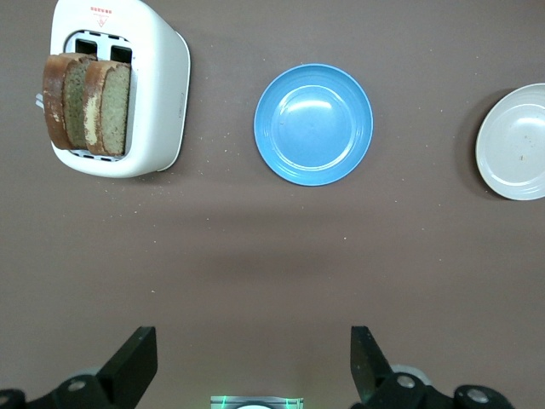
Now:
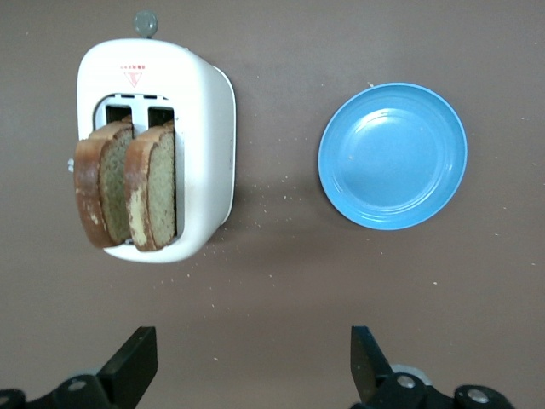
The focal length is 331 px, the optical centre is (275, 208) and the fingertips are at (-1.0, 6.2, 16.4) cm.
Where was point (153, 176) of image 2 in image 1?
[108, 93]
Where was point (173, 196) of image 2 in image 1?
[124, 120]
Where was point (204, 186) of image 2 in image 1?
[152, 116]
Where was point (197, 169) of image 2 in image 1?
[147, 100]
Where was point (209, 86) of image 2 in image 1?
[163, 35]
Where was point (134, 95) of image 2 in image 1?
[100, 34]
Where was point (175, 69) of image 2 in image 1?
[136, 17]
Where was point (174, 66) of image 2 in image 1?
[135, 15]
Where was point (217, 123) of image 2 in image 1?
[168, 69]
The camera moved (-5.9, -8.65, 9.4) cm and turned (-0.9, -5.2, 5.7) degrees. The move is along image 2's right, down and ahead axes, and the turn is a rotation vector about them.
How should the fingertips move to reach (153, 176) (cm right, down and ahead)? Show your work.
Same point in image 1: (108, 93)
Lens distortion: small
Corrected for the turn = (108, 93) rotated by (0.9, 5.2, -5.7) degrees = (133, 107)
Disparity in y = 107 - 176 = -69 px
Pixels from centre = 107 - 208 = -101 px
Depth = (focal length * move down - pixels from centre * move ahead) / disparity = (331 * (-8.65) - (-101) * 9.4) / (-69) = (-2863.15 - (-949.4)) / (-69) = -1913.75 / (-69) = 27.7 cm
Right of the camera = (x - centre x) * depth / focal length = (153 - 275) * 27.7 / 331 = -10.2 cm
Down from the camera = (y - centre y) * depth / focal length = (176 - 208) * 27.7 / 331 = -2.7 cm
From the fingertips = (right, down, depth) - fingertips = (-10.2, -2.7, 27.7) - (-1.0, 6.2, 16.4) = (-9.2, -8.9, 11.3) cm
If I closed now, would that point be between the fingertips? no
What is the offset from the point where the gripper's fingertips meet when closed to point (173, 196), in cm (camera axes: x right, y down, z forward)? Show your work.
Same point in image 1: (124, 120)
Lens distortion: small
Corrected for the turn = (124, 120) rotated by (0.9, 5.2, -5.7) degrees = (151, 131)
Disparity in y = 131 - 196 = -65 px
Pixels from centre = 131 - 208 = -77 px
Depth = (focal length * move down - pixels from centre * move ahead) / disparity = (331 * (-8.65) - (-77) * 9.4) / (-65) = (-2863.15 - (-723.8)) / (-65) = -2139.35 / (-65) = 32.9 cm
Right of the camera = (x - centre x) * depth / focal length = (173 - 275) * 32.9 / 331 = -10.1 cm
Down from the camera = (y - centre y) * depth / focal length = (196 - 208) * 32.9 / 331 = -1.2 cm
From the fingertips = (right, down, depth) - fingertips = (-10.1, -1.2, 32.9) - (-1.0, 6.2, 16.4) = (-9.1, -7.4, 16.5) cm
If I closed now, would that point be between the fingertips? no
